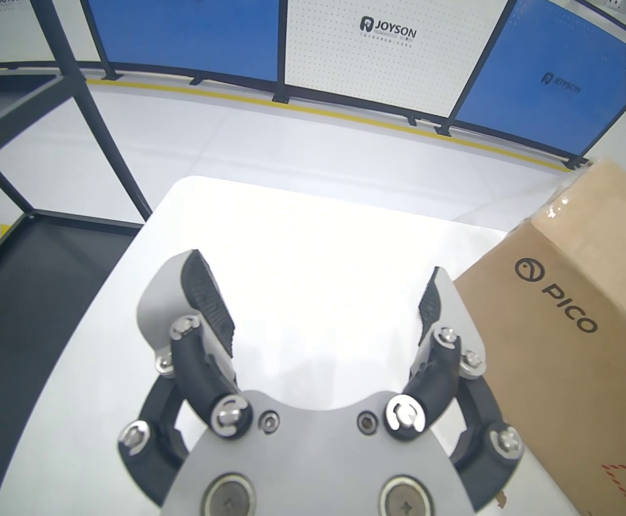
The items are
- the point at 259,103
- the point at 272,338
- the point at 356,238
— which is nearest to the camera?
the point at 272,338

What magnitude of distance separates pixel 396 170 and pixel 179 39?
1930 mm

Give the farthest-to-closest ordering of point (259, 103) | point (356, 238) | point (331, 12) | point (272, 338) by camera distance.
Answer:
point (259, 103)
point (331, 12)
point (356, 238)
point (272, 338)

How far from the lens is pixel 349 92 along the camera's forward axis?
6.362ft

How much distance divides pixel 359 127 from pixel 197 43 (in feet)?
4.633

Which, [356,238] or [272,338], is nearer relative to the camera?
[272,338]

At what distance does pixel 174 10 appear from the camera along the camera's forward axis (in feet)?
4.938

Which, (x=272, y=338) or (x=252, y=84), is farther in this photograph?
(x=252, y=84)

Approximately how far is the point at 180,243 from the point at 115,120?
1.910m

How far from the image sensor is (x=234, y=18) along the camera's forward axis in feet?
5.095

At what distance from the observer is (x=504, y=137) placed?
2128 millimetres

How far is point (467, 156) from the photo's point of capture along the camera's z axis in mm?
1938

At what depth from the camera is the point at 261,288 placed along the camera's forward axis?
277 millimetres

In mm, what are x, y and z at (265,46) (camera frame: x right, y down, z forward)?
(-411, -1611, 1694)

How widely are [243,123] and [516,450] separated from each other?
2.021 m

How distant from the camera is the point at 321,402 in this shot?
0.732ft

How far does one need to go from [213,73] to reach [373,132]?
1404mm

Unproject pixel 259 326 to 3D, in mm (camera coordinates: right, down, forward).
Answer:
(-64, 74, 253)

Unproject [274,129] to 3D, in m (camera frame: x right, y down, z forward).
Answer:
(-0.329, -0.949, 1.697)

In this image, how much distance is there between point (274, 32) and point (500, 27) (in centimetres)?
164.4

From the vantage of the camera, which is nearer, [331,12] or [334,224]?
[334,224]

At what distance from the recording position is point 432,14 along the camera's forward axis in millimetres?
1479

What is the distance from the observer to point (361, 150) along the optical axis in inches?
67.88
